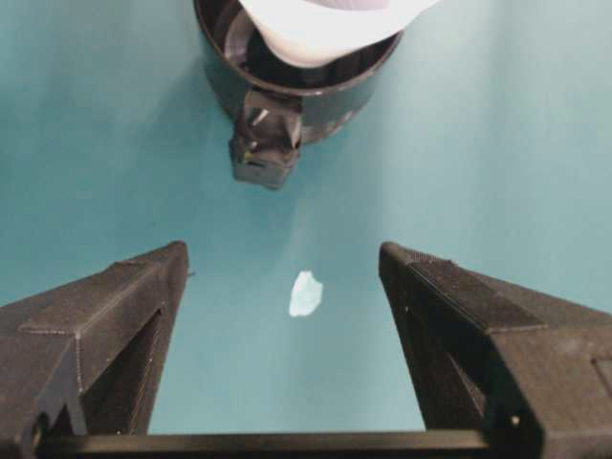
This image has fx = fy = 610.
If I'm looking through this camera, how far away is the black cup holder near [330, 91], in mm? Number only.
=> 181
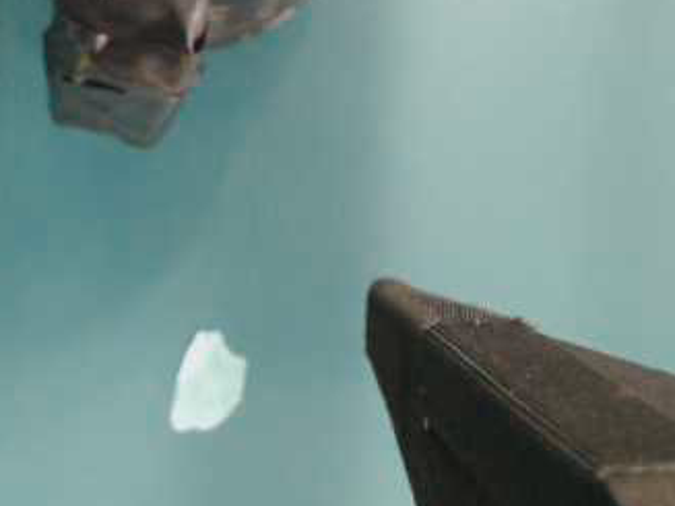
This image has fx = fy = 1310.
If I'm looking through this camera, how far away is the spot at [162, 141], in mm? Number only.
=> 237
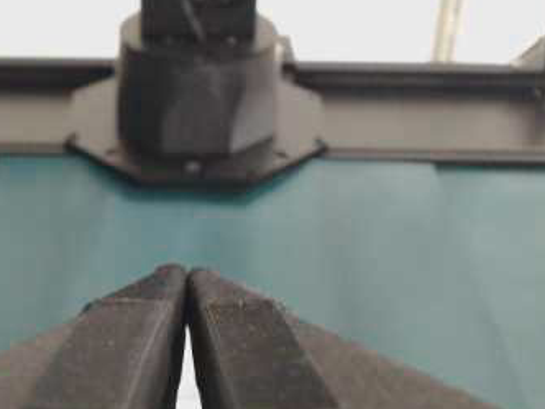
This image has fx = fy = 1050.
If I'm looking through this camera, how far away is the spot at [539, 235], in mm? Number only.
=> 702
